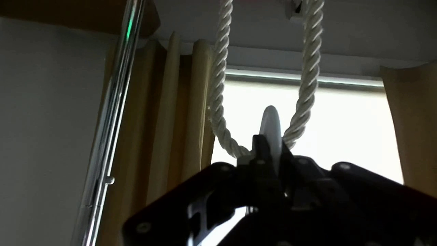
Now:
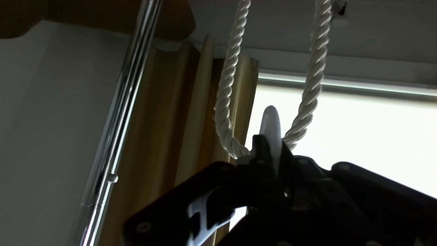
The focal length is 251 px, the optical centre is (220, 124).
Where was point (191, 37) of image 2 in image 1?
[155, 34]
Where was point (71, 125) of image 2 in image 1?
[30, 128]
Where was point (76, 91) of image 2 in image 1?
[32, 92]
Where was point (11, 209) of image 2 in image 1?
out of view
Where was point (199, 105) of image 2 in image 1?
[169, 103]
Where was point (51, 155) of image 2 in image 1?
[8, 162]
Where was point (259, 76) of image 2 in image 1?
[225, 72]
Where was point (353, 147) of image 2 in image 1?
[313, 135]
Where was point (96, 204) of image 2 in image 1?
[96, 205]
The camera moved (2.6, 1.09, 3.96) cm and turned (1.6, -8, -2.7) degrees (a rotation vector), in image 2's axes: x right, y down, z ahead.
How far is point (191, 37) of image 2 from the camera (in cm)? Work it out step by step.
Same point in image 1: (155, 34)
Lens distortion: small
Without the rotation = (155, 34) rotated by (-1.6, 8, 2.7) degrees = (196, 42)
Disparity in x = 196 - 191 = 5 px, too small to triangulate
Depth by eye ≈ 136.9 cm
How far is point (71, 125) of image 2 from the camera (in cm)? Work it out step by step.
Same point in image 1: (30, 128)
Lens distortion: small
Without the rotation = (30, 128) rotated by (-1.6, 8, 2.7) degrees = (80, 127)
Disparity in x = 80 - 71 = 9 px, too small to triangulate
Depth by eye ≈ 136.1 cm
